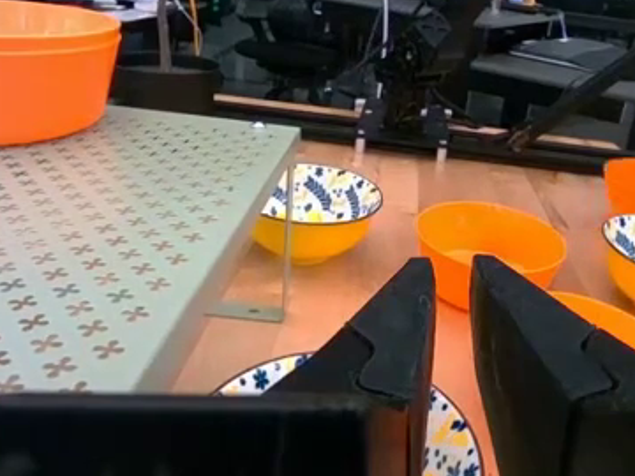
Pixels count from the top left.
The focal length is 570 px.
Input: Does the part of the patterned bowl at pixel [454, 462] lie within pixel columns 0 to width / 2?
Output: no
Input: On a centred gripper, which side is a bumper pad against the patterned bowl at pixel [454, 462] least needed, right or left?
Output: left
